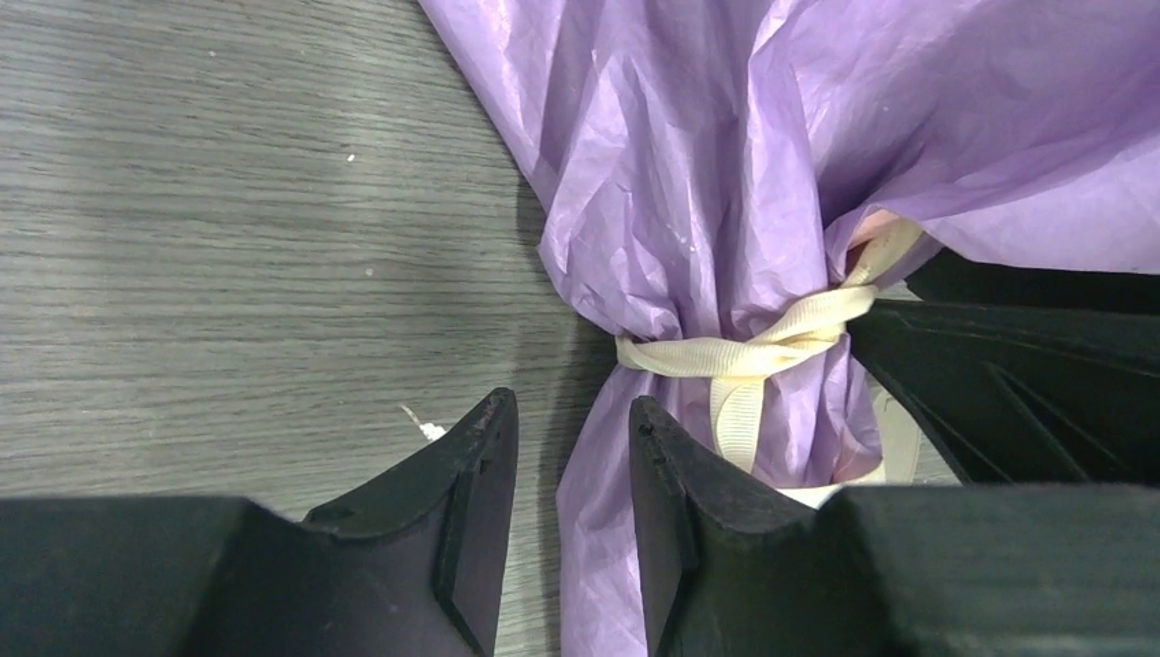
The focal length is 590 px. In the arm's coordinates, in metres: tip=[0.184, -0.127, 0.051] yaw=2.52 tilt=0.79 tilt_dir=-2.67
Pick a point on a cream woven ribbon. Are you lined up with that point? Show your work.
Cream woven ribbon: pixel (739, 363)
Going straight down, the gripper lands at: (517, 367)
Error right in the picture ≈ 0.035 m
Error up in the picture ≈ 0.011 m
Picture right, in the arm's axes = (cos(yaw), sin(yaw)) = (cos(2.52), sin(2.52)) = (-0.813, 0.582)
Picture up, in the arm's axes = (-sin(yaw), cos(yaw)) = (-0.582, -0.813)
Move = error right × picture right + error up × picture up = 0.035 × (-0.813, 0.582) + 0.011 × (-0.582, -0.813) = (-0.035, 0.011) m
New position = tip + move = (0.184, -0.127) + (-0.035, 0.011) = (0.149, -0.116) m
Length of the move = √((-0.035)² + 0.011²) = 0.037 m
Lined up (within 0.02 m)? 0.037 ≥ 0.02, so no
